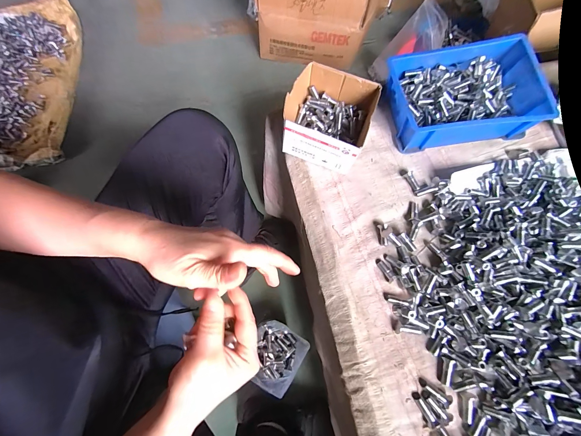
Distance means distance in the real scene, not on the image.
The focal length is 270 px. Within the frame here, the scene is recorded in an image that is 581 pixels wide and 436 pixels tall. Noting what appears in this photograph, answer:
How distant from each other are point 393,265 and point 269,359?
0.339 metres

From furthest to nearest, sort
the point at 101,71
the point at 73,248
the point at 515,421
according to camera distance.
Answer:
the point at 101,71 → the point at 515,421 → the point at 73,248

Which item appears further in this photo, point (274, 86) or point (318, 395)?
point (274, 86)

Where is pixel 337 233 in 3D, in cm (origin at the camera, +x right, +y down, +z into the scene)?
(7.9, 2.7, 44.5)

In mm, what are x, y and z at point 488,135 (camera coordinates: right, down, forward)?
(375, -156, 503)

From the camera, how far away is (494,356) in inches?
14.70

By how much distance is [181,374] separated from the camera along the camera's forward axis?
22.1 centimetres

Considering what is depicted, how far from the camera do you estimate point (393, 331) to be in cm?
39.6

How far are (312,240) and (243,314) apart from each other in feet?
0.718

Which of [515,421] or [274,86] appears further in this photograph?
[274,86]

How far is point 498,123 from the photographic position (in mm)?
459

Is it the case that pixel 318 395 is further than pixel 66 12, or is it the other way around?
pixel 66 12

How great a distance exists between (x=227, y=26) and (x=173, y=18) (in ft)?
0.935

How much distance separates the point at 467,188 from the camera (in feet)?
1.573

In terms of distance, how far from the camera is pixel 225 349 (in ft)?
0.785

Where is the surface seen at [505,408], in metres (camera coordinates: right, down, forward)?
(0.286, 0.253, 0.354)

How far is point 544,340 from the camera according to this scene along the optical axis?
1.233 feet

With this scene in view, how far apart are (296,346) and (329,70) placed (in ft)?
1.843

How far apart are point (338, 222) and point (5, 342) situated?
394mm

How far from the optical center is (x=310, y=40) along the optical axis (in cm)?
90.3

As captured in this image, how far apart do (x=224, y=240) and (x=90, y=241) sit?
0.384 ft

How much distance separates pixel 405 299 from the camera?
40.5 centimetres

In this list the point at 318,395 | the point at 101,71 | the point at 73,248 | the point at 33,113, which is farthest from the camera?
the point at 101,71
